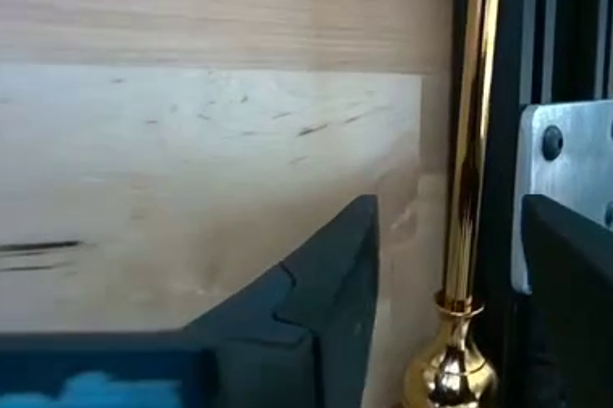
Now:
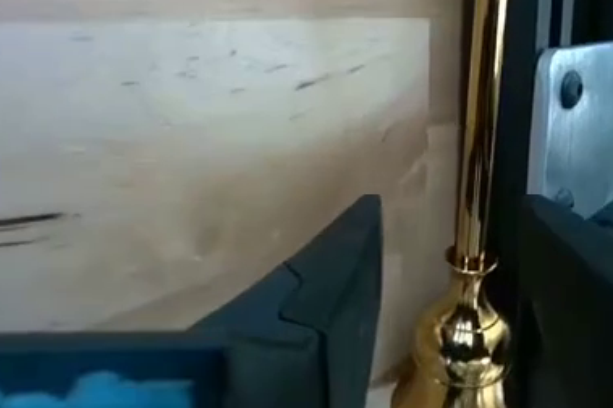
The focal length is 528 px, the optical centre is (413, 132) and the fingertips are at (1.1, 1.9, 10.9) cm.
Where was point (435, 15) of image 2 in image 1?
[427, 72]
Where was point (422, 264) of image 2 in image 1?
[412, 311]
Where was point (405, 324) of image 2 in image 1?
[394, 372]
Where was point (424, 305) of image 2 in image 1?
[413, 351]
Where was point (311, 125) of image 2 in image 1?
[311, 169]
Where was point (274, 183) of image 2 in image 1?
[274, 222]
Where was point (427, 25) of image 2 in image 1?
[419, 81]
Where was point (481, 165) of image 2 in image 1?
[469, 209]
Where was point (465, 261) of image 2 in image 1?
[453, 304]
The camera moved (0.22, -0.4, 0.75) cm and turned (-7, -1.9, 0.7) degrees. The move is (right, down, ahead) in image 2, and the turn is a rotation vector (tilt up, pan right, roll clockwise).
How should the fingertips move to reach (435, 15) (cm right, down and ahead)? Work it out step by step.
Match in image 1: (427, 72)
Lens distortion: small
Without the rotation = (427, 72) rotated by (7, 1.9, -0.7) degrees = (444, 5)
Disparity in y = 5 - 15 = -10 px
Pixels from centre = 5 - 132 = -127 px
Depth = (focal length * move down - pixels from centre * move ahead) / disparity = (528 * (-0.4) - (-127) * 0.75) / (-10) = (-211.2 - (-95.25)) / (-10) = -115.95 / (-10) = 11.6 cm
Right of the camera = (x - centre x) * depth / focal length = (435 - 413) * 11.6 / 528 = 0.5 cm
Down from the camera = (y - centre y) * depth / focal length = (15 - 132) * 11.6 / 528 = -2.6 cm
From the fingertips = (right, down, depth) - fingertips = (0.5, -2.6, 11.6) - (1.1, 1.9, 10.9) = (-0.6, -4.5, 0.7) cm
Is that point where the fingertips would close? no
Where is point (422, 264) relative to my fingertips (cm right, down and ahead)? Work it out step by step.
Match in image 1: (412, 311)
Lens distortion: small
Without the rotation = (412, 311) rotated by (7, 1.9, -0.7) degrees = (431, 242)
Disparity in y = 242 - 264 = -22 px
Pixels from centre = 242 - 132 = 110 px
Depth = (focal length * move down - pixels from centre * move ahead) / disparity = (528 * (-0.4) - 110 * 0.75) / (-22) = (-211.2 - 82.5) / (-22) = -293.7 / (-22) = 13.3 cm
Right of the camera = (x - centre x) * depth / focal length = (422 - 413) * 13.3 / 528 = 0.2 cm
Down from the camera = (y - centre y) * depth / focal length = (264 - 132) * 13.3 / 528 = 3.3 cm
From the fingertips = (right, down, depth) - fingertips = (0.2, 3.3, 13.3) - (1.1, 1.9, 10.9) = (-0.9, 1.4, 2.4) cm
Is that point where the fingertips would close? no
